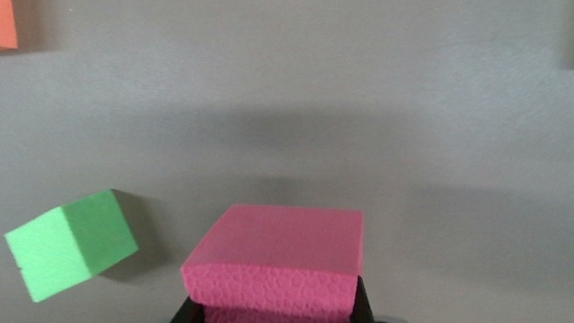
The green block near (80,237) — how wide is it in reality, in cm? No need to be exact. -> 6 centimetres
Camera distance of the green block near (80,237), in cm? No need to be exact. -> 30 centimetres
